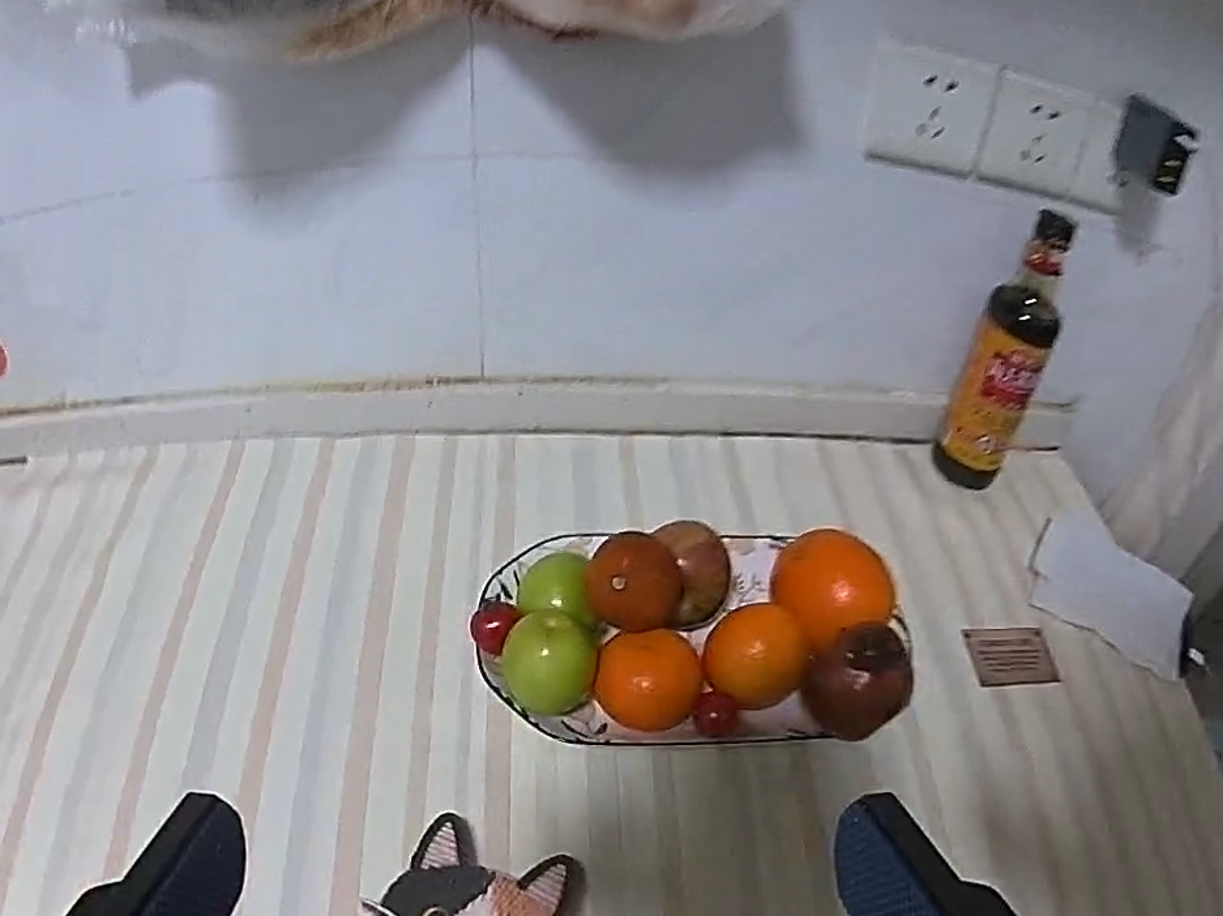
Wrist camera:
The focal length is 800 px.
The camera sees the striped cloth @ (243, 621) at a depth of 20 in.
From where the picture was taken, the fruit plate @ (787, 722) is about 18 in away.
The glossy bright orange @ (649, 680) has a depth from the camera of 17 in.
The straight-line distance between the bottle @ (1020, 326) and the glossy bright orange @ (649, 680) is 15 in.
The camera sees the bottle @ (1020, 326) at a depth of 20 in.
